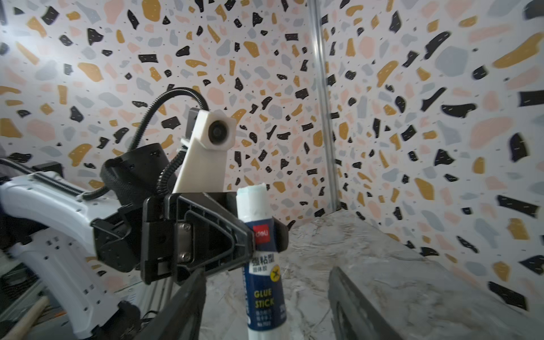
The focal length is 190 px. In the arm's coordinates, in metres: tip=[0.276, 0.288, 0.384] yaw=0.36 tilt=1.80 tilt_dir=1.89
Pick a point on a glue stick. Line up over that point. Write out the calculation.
Glue stick: at (262, 294)
Going straight down, the gripper lands at: (276, 337)
Gap right in the picture ≈ -0.005 m
Gap up in the picture ≈ 0.012 m
Picture right, in the arm's axes = (cos(yaw), sin(yaw)) = (cos(0.36), sin(0.36)) = (0.936, 0.352)
Picture up, in the arm's axes = (-sin(yaw), cos(yaw)) = (-0.352, 0.936)
Move = gap right · picture right + gap up · picture up = -0.005 · (0.936, 0.352) + 0.012 · (-0.352, 0.936) = (-0.009, 0.009) m
Goal = tip + move = (0.276, 0.288) + (-0.009, 0.009) = (0.267, 0.297) m
Length of the move = √((-0.009)² + 0.009²) = 0.013 m
Lined up already (within 0.02 m)? 0.013 < 0.02, so yes
